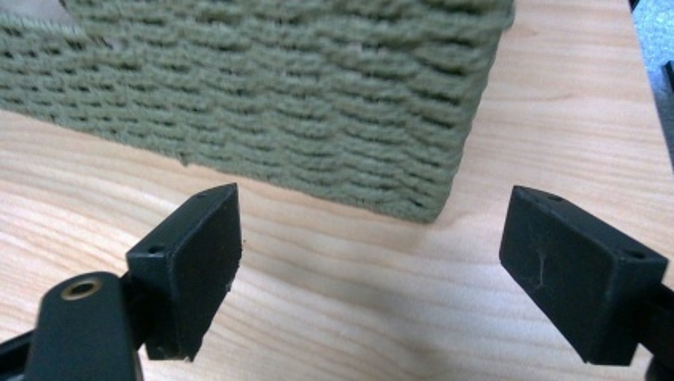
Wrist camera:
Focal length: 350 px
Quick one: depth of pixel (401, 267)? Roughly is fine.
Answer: Approximately 15 cm.
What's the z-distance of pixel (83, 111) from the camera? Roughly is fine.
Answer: Approximately 19 cm.
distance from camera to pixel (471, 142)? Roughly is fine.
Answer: Approximately 18 cm.
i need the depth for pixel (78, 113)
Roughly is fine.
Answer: Approximately 19 cm.
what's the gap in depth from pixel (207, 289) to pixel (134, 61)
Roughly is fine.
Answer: Approximately 6 cm.
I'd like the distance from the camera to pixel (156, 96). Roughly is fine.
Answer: Approximately 15 cm.
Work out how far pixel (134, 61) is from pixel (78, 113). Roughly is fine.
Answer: Approximately 8 cm.
